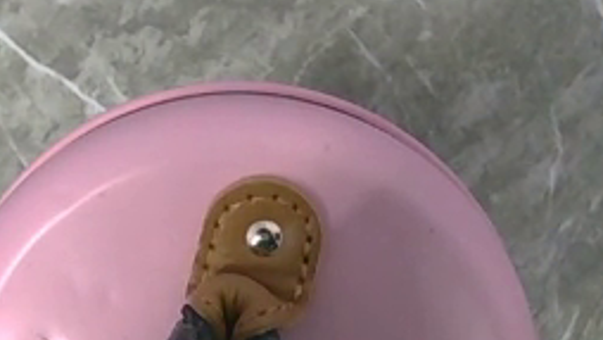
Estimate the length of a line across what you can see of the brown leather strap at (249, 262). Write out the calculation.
True span: about 1.9 cm
Endpoints: (198, 251), (314, 277)
Apparent span = sqrt((314 - 198)^2 + (277 - 251)^2) = 119 px
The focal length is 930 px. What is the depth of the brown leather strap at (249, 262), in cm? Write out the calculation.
Depth = focal length * true span / apparent span = 930 * 1.9 / 119 = 14.8 cm
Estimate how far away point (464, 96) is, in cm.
31.8
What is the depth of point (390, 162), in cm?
15.5
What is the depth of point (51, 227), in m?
0.15
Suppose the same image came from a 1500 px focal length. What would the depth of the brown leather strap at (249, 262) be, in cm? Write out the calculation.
Depth = focal length * true span / apparent span = 1500 * 1.9 / 119 = 23.9 cm
